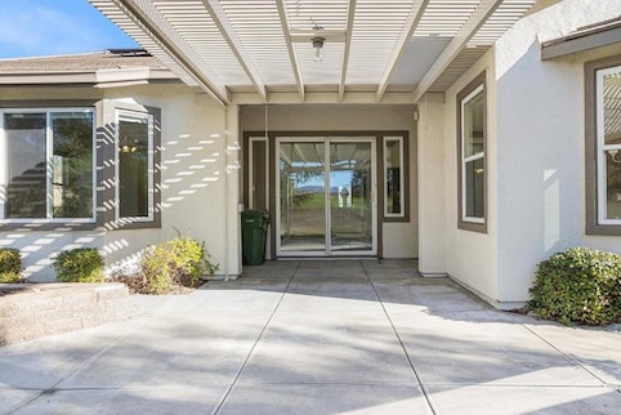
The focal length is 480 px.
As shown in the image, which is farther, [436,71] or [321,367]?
[436,71]

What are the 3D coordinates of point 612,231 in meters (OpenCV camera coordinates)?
(3.66, 0.29, 5.83)

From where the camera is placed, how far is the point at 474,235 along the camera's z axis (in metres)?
7.00

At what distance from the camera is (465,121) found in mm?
7574

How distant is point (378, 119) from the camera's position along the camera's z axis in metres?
10.8

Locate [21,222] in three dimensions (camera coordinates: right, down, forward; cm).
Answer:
(-466, 24, 769)

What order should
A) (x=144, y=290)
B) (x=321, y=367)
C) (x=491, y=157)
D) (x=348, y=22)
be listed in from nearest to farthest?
1. (x=321, y=367)
2. (x=348, y=22)
3. (x=491, y=157)
4. (x=144, y=290)

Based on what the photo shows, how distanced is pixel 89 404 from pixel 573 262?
5.10m

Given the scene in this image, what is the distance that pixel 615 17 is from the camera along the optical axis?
6.15m

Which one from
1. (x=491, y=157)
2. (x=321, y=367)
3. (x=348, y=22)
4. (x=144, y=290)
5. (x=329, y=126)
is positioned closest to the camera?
(x=321, y=367)

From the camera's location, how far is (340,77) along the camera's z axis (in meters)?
7.36

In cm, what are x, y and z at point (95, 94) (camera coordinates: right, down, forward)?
(-349, -183, 775)

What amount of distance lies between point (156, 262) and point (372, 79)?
442 cm

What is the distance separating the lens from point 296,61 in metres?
6.57

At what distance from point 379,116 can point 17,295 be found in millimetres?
7975

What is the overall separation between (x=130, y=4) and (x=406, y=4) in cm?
268

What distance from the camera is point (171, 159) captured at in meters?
8.33

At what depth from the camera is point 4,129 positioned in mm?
7796

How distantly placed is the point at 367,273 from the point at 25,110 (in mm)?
6500

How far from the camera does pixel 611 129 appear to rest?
595cm

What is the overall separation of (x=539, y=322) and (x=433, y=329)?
130 cm

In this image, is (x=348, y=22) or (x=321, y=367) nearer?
(x=321, y=367)

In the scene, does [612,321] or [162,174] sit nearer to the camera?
[612,321]
